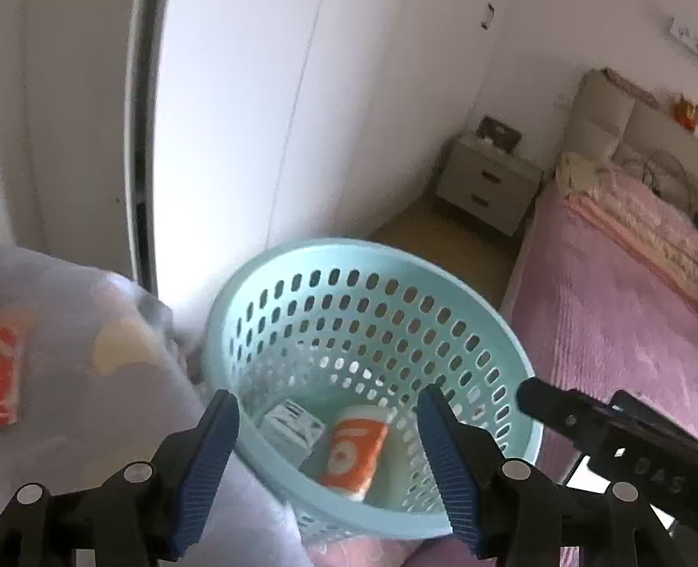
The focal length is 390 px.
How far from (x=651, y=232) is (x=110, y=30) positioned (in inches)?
68.85

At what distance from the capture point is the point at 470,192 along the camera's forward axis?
199.1 cm

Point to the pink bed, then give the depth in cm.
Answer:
(628,336), 77.1 cm

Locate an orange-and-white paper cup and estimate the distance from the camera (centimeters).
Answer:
(353, 450), 42.9 centimeters

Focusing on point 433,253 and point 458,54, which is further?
point 433,253

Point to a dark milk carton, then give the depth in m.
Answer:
[289, 426], 0.342 m

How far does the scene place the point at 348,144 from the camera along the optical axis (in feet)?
3.415

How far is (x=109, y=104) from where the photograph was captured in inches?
17.49

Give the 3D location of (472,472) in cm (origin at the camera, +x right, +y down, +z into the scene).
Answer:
(2.7, 4.0, 7.4)

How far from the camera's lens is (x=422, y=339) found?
40.5 centimetres

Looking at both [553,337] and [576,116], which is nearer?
[553,337]

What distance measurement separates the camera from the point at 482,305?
0.359 m

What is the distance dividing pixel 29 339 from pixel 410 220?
1881 millimetres

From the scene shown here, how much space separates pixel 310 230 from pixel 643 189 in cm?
142.5

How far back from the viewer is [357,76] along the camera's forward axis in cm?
86.6

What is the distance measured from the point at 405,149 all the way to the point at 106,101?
47.71 inches

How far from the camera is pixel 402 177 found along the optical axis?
1658 mm

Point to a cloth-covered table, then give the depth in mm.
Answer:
(88, 386), 172 mm

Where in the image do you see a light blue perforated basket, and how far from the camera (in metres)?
[488,336], 0.353 metres

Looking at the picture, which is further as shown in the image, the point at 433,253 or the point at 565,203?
the point at 433,253

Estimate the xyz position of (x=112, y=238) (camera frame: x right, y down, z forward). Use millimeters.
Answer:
(-422, -85, 605)

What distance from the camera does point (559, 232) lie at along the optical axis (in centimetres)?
114.1
